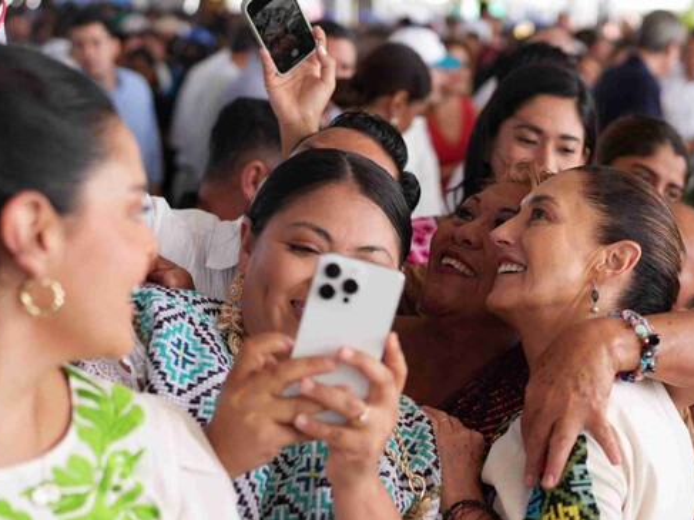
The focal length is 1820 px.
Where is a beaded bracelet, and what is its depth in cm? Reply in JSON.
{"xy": [646, 345], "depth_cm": 197.5}
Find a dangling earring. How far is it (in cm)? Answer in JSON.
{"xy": [232, 315], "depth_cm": 199.6}
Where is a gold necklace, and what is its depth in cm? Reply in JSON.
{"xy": [413, 486], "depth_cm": 193.7}
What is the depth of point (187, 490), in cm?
168.4
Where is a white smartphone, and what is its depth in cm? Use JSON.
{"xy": [347, 318], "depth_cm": 165.7}
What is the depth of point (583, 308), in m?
2.056
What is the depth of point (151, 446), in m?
1.680
